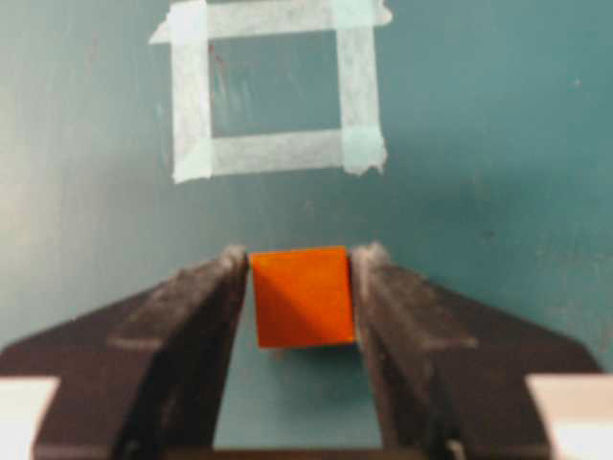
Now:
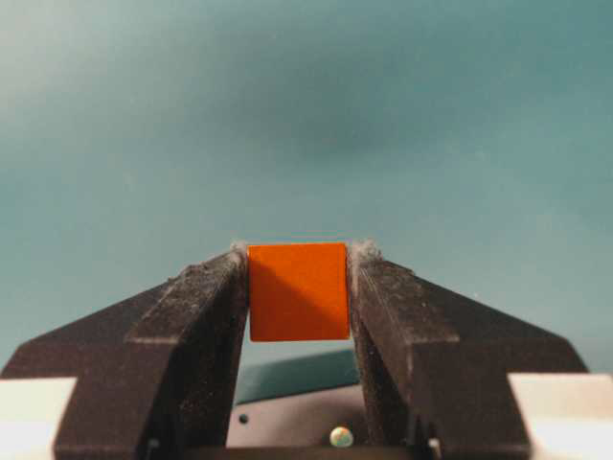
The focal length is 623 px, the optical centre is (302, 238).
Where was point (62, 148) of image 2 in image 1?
out of view
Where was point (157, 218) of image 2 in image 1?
out of view
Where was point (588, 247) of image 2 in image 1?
out of view
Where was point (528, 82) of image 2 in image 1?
out of view
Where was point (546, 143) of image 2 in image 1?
out of view
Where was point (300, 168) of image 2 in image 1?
out of view
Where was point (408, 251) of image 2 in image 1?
out of view
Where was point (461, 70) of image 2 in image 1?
out of view
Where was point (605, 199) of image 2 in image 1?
out of view
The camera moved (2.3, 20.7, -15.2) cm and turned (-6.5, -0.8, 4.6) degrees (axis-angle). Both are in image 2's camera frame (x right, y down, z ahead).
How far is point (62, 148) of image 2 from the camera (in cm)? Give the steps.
In image 1: out of view, so can't triangulate
Depth ≈ 33.2 cm
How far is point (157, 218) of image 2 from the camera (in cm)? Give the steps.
In image 1: out of view, so can't triangulate
Depth ≈ 32.6 cm
